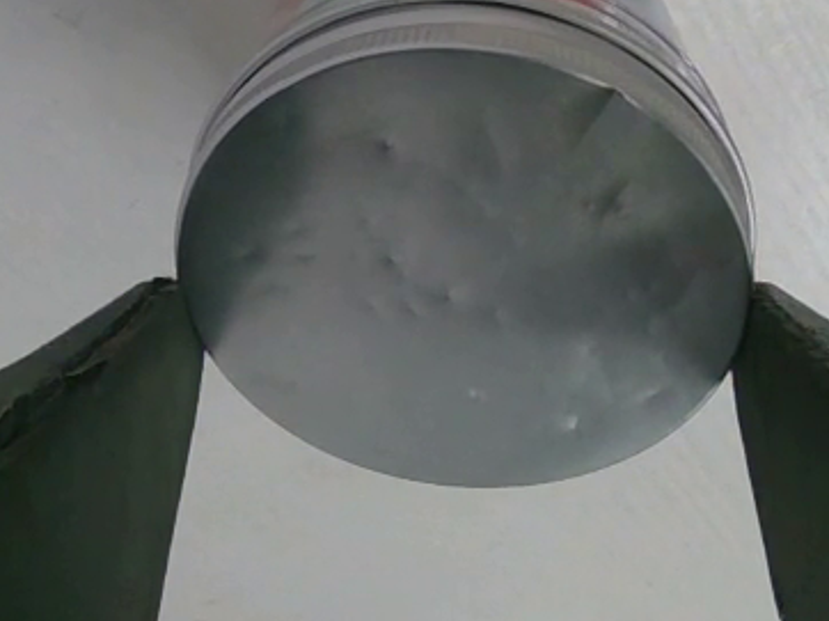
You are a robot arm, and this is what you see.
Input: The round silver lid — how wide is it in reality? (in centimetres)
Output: 8cm
